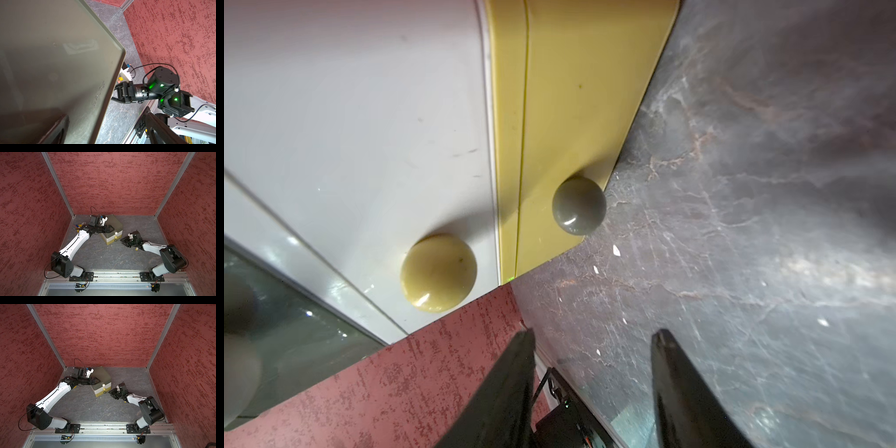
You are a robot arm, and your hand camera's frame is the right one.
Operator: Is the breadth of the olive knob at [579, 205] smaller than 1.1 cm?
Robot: no
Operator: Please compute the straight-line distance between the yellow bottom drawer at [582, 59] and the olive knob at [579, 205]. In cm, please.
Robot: 6.8 cm
